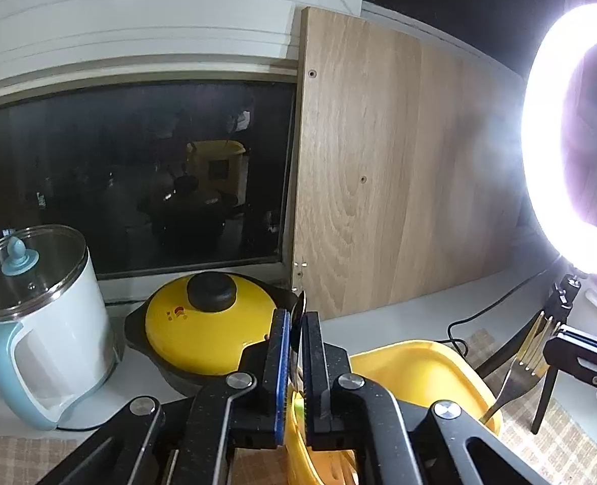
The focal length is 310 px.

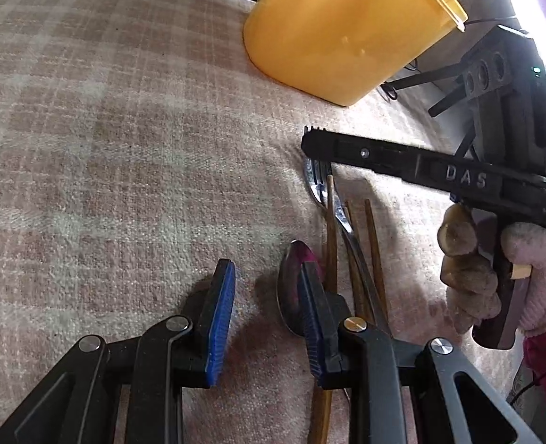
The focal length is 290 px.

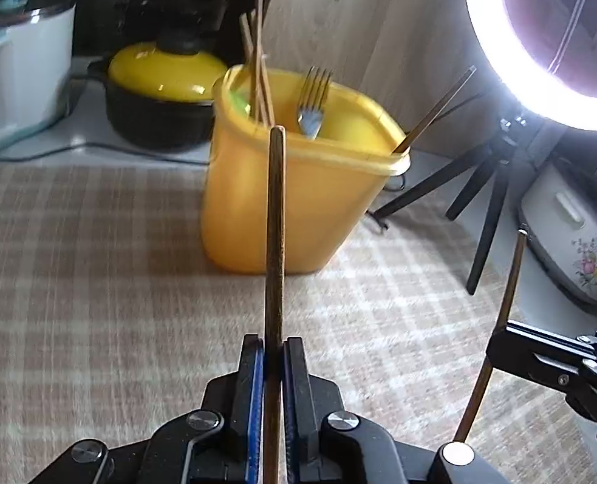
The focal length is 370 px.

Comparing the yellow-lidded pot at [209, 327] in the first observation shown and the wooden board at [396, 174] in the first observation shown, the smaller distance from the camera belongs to the yellow-lidded pot.
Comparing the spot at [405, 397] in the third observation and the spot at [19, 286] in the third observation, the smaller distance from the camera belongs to the spot at [19, 286] in the third observation.
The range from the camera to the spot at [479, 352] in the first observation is 399 millimetres.
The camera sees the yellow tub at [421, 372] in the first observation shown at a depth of 229 millimetres.
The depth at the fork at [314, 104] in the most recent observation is 318 millimetres.
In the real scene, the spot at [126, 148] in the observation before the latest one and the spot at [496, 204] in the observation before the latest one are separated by 178 millimetres, point to point.
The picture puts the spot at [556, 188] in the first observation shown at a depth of 191 millimetres.
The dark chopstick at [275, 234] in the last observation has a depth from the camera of 123 millimetres.
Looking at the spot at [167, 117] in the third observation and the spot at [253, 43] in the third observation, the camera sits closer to the spot at [253, 43] in the third observation.
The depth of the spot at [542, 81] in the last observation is 294 millimetres.
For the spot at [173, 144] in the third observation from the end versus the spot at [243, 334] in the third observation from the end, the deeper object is the spot at [173, 144] in the third observation from the end.
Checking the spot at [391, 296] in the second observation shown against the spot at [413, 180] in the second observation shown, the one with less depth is the spot at [413, 180] in the second observation shown.
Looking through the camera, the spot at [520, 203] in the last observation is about 621 millimetres away.
